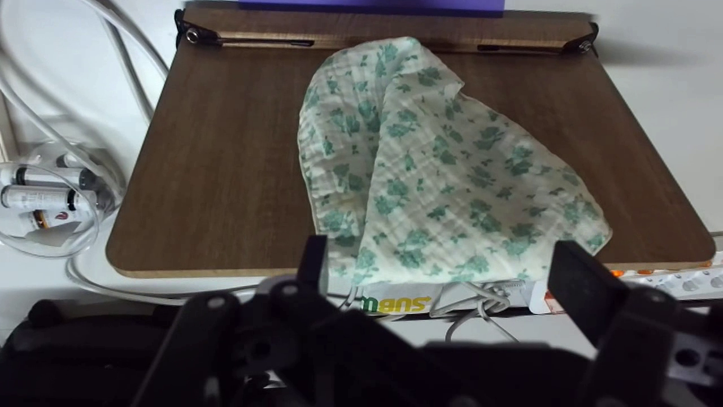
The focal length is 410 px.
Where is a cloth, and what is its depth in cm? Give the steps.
Position in the image: (448, 201)
Edges: (301, 164), (554, 155)
Apparent size = √((554 - 301)² + (164 - 155)²) = 253 px
Physical size ≈ 17.9 cm
Depth = focal length × physical size / apparent size = 410 × 17.9 / 253 = 29.0 cm
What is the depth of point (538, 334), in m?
0.688
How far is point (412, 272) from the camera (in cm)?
25.1
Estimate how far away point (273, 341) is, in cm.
11.5
